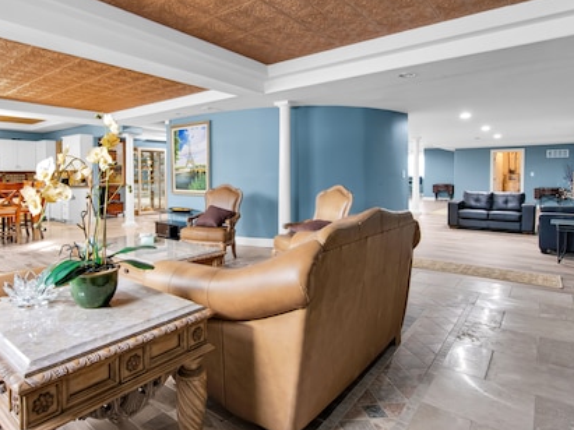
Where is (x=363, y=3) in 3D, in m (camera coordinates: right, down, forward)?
(0.63, -1.79, 3.08)

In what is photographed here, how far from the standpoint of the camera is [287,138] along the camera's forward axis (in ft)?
19.1

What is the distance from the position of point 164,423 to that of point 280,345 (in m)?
0.81

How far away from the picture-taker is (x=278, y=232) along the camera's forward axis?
251 inches

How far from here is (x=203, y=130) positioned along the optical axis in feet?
22.6

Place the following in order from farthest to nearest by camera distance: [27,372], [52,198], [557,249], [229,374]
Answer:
[557,249], [229,374], [52,198], [27,372]

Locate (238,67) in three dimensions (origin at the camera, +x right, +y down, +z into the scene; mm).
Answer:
(-613, -1808, 4326)

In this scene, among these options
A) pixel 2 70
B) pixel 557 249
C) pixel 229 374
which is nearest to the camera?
pixel 229 374

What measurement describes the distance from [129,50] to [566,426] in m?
3.89

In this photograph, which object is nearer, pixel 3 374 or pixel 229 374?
pixel 3 374

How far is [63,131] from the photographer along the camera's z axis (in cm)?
889

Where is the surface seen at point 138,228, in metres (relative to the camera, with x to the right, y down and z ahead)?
(-3.33, 0.29, 7.89)

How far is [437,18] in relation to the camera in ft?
11.5

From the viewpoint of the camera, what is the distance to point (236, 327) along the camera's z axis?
166 cm

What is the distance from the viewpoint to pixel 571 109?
7.35m

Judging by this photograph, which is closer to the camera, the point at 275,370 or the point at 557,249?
the point at 275,370

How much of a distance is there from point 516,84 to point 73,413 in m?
5.99

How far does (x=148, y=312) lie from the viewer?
128 centimetres

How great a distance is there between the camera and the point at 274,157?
6302 millimetres

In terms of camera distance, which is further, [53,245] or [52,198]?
[53,245]

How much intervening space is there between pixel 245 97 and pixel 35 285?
437cm

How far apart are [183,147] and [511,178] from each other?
1461 centimetres

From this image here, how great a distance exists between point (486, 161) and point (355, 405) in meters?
14.4
